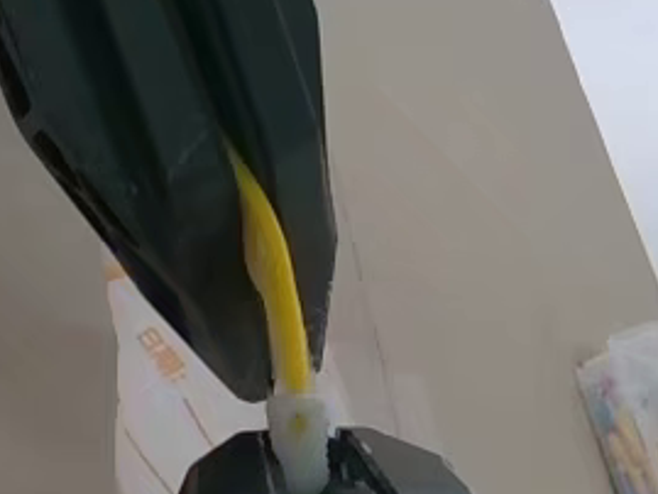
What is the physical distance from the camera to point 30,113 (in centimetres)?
9.8

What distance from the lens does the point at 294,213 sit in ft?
0.35

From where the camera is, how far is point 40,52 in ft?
0.32

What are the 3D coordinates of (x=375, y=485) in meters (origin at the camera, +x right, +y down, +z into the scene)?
(0.004, 0.019, 0.078)

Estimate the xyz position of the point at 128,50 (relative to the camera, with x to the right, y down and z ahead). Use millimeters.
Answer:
(-21, -20, 99)

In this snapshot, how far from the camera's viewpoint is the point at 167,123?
0.327 ft

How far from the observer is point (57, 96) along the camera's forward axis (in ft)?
0.32

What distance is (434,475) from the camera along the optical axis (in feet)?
0.26

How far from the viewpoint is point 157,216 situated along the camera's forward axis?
101 mm

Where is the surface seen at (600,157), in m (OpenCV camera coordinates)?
(0.206, -0.067, 0.789)

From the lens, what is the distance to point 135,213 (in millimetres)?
100

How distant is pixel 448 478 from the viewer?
78 millimetres
